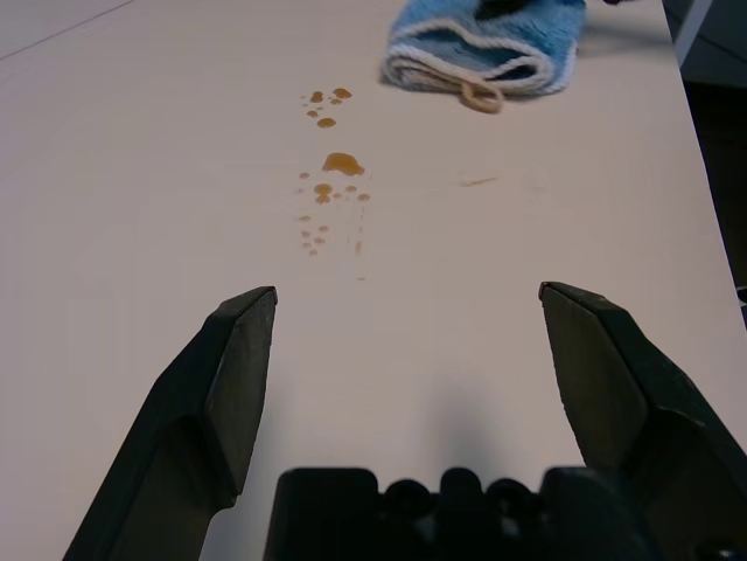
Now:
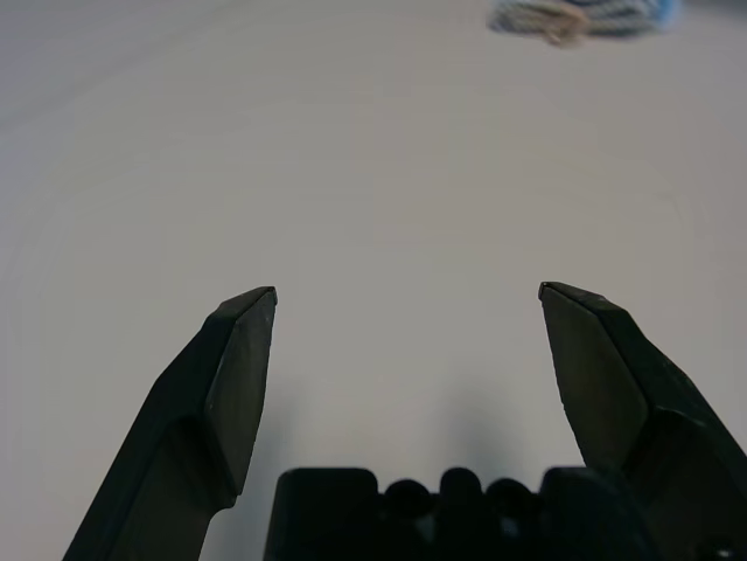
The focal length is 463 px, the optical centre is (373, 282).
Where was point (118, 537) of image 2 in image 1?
on the gripper
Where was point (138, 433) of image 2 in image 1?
on the gripper
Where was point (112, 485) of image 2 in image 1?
on the gripper
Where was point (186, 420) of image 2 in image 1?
on the gripper
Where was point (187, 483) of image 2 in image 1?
on the gripper
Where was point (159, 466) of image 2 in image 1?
on the gripper
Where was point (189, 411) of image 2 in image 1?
on the gripper
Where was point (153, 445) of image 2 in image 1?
on the gripper
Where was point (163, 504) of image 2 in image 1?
on the gripper
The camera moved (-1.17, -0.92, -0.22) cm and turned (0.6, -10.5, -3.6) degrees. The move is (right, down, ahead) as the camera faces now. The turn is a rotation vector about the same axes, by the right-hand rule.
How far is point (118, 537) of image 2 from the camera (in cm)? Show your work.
Same point in image 1: it moves with the camera, so can't triangulate
Depth by eye ≈ 5.8 cm
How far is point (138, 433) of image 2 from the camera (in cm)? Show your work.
Same point in image 1: it moves with the camera, so can't triangulate
Depth by eye ≈ 7.2 cm
